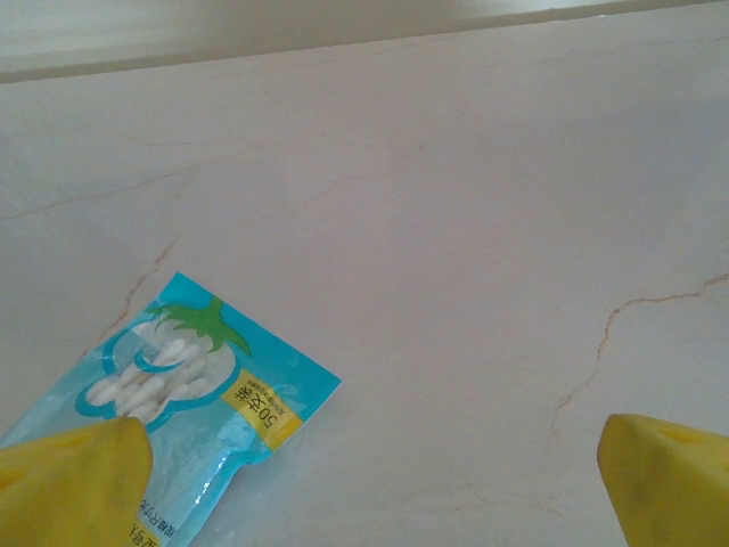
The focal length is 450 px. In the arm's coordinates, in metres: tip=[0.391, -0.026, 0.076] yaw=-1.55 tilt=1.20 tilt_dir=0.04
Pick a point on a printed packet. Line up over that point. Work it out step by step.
Printed packet: pixel (221, 390)
Spot straight below the gripper: (382, 521)
Error right in the image ≈ -0.054 m
Error up in the image ≈ 0.037 m
Image right, in the arm's axes = (cos(yaw), sin(yaw)) = (cos(-1.55), sin(-1.55)) = (0.021, -1.000)
Image up, in the arm's axes = (-sin(yaw), cos(yaw)) = (1.000, 0.021)
Move = error right × image right + error up × image up = -0.054 × (0.021, -1.000) + 0.037 × (1.000, 0.021) = (0.036, 0.055) m
New position = tip + move = (0.391, -0.026) + (0.036, 0.055) = (0.427, 0.029) m
Distance to move = √(0.036² + 0.055²) = 0.066 m
Lined up before moving (within 0.02 m)? 0.066 ≥ 0.02, so no
